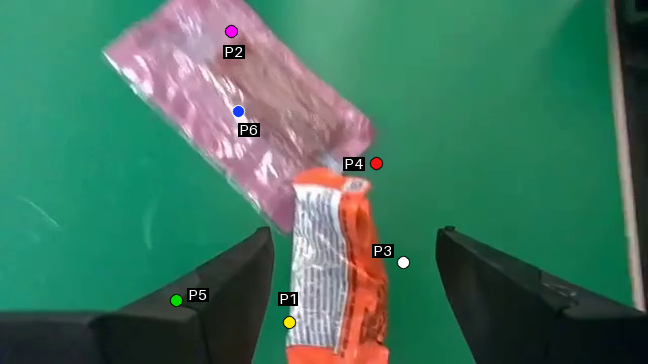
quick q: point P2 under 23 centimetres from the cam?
Yes
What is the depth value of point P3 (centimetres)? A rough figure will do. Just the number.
15
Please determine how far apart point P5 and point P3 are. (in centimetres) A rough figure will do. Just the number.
11
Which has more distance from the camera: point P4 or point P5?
point P4
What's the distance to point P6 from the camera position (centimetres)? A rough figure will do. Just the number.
15
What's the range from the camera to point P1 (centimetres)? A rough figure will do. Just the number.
13
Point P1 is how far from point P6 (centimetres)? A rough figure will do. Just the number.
9
